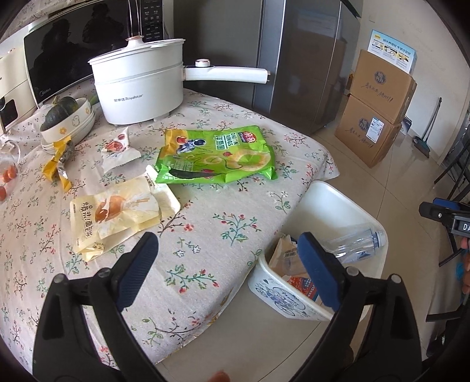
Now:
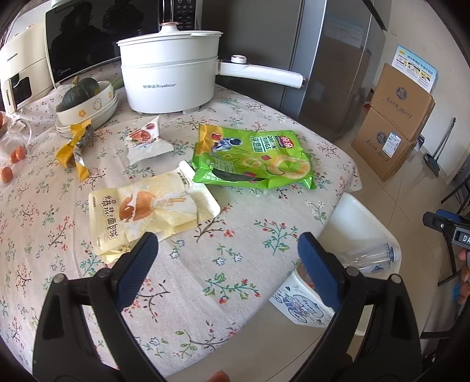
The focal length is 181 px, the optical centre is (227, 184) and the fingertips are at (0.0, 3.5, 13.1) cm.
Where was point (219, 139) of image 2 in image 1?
[184, 141]
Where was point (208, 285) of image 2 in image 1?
[169, 276]
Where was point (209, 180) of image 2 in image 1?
[167, 180]
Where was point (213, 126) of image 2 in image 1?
[179, 130]
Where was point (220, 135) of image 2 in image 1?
[185, 137]
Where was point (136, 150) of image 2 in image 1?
[109, 159]
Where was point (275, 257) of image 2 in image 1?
[233, 248]
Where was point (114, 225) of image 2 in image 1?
[90, 227]
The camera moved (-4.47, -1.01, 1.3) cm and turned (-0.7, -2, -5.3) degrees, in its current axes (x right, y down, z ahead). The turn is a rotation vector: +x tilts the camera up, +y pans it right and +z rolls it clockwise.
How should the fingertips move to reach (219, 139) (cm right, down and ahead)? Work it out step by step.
Match in image 1: (184, 141)
Lens distortion: too large to triangulate
Depth by eye ≈ 29.4 cm
Right of the camera ≈ -1.3 cm
Down from the camera ≈ -7.6 cm
Offset = (right, down, depth) - fingertips = (-1.3, -7.6, 29.4) - (0.0, 3.5, 13.1) = (-1.3, -11.1, 16.3) cm
Between the fingers? no
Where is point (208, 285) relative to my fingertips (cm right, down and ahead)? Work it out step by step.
Match in image 1: (169, 276)
Lens distortion: too large to triangulate
Depth by eye ≈ 15.5 cm
Right of the camera ≈ -1.8 cm
Down from the camera ≈ 9.8 cm
Offset = (right, down, depth) - fingertips = (-1.8, 9.8, 15.5) - (0.0, 3.5, 13.1) = (-1.8, 6.3, 2.4) cm
Between the fingers? no
